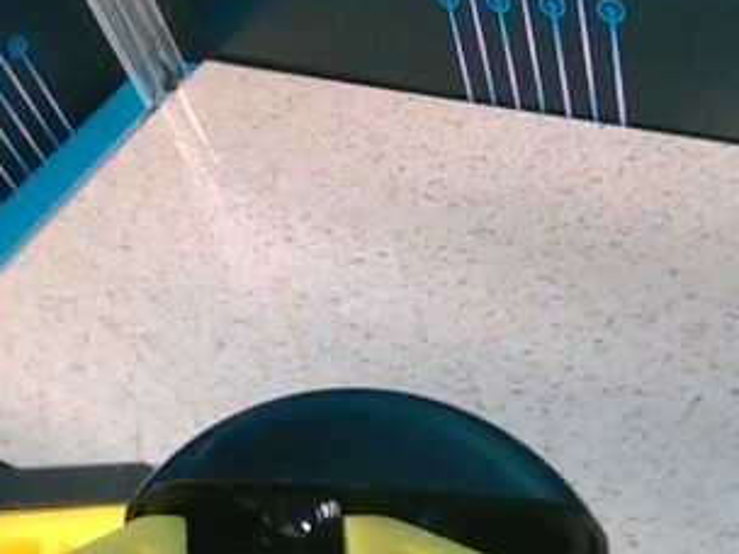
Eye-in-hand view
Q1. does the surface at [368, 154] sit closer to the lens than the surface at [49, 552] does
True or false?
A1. False.

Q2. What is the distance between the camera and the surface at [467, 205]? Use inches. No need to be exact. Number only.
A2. 24

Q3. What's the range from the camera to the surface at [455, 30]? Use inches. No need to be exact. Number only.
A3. 25

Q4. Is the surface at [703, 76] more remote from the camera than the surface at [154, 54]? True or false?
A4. False.

